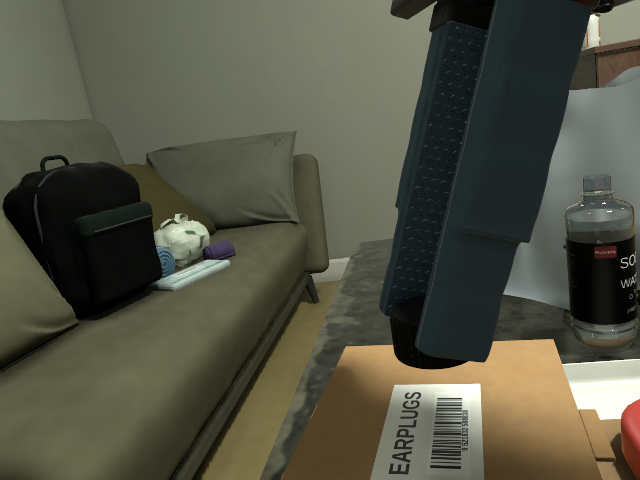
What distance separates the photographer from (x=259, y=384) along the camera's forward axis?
152.0cm

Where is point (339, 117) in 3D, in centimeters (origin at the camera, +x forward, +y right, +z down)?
(220.6, 8.4, -52.6)

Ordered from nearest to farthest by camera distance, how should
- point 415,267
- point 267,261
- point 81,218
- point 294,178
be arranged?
1. point 415,267
2. point 81,218
3. point 267,261
4. point 294,178

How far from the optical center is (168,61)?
2272 millimetres

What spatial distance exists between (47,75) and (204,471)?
69.98 inches

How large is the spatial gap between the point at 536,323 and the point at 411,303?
1.696ft

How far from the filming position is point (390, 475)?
188 millimetres

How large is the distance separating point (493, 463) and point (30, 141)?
1573 mm

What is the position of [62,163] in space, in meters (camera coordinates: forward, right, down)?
(1.539, -0.771, -0.229)

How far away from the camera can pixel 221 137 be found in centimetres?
231.6

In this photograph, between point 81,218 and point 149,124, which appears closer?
point 81,218

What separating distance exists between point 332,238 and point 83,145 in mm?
1106

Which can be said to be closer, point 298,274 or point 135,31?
point 298,274

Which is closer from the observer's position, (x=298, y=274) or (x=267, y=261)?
(x=267, y=261)

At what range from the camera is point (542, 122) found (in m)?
0.16

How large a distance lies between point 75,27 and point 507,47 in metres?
2.60

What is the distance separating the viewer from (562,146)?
0.62 m

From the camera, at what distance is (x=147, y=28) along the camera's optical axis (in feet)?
7.39

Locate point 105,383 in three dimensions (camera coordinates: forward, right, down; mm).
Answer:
(805, -336, 225)

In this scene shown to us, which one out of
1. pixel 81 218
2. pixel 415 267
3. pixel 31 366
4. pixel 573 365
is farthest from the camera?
pixel 81 218

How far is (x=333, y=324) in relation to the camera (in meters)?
0.77

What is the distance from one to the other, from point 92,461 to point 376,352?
1.816 ft

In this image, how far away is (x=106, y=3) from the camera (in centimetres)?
225.5
